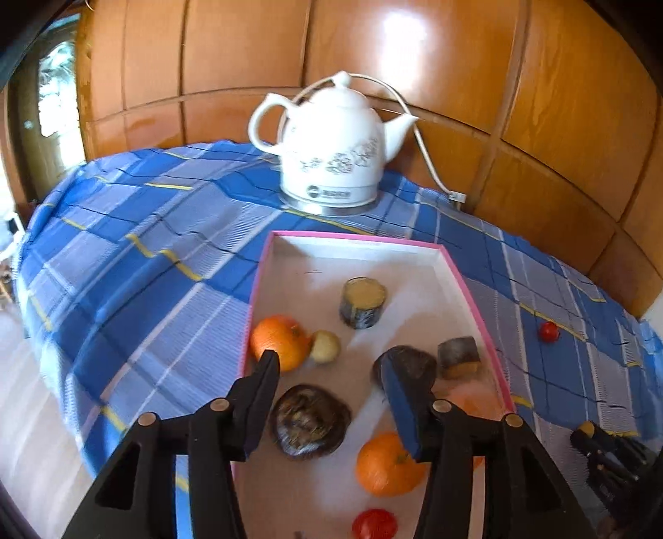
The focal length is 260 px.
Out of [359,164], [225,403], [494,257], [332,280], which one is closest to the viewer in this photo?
[225,403]

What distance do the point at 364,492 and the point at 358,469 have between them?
26 millimetres

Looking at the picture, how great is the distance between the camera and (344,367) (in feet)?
0.606

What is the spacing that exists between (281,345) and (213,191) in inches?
11.39

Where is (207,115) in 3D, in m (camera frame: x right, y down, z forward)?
(-0.317, -0.451, 0.494)

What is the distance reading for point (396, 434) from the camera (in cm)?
12.6

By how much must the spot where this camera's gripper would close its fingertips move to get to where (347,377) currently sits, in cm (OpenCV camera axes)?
(1.4, 3.0, 4.9)

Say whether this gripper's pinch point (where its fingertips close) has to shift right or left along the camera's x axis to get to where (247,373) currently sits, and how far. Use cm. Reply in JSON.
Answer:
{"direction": "left", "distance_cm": 5.1}

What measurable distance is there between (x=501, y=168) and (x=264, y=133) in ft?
1.685

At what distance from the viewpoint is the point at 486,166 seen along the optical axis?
376 millimetres

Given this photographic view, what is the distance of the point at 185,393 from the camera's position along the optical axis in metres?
0.153

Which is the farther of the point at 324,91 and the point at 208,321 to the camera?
the point at 324,91

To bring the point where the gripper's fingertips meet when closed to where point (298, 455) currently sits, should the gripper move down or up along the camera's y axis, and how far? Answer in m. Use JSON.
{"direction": "down", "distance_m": 0.061}

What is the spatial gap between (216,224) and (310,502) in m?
0.308

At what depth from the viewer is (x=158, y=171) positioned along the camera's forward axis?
0.435m

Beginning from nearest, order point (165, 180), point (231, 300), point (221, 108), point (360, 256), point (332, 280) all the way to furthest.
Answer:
point (231, 300) → point (332, 280) → point (360, 256) → point (165, 180) → point (221, 108)

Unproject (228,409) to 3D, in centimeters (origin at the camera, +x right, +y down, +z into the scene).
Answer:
(-3.2, 3.8, 6.9)

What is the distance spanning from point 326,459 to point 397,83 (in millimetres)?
533

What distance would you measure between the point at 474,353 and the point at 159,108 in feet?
3.051

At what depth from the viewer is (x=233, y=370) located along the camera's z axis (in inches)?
6.82

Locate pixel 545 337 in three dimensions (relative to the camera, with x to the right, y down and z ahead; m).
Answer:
(0.267, 0.059, 0.227)

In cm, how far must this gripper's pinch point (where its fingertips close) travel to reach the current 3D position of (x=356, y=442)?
7.0

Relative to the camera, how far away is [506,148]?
0.335 m

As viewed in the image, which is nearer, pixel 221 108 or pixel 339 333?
pixel 339 333

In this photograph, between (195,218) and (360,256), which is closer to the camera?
(360,256)

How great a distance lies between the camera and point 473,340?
171 mm

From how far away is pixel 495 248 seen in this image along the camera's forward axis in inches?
13.81
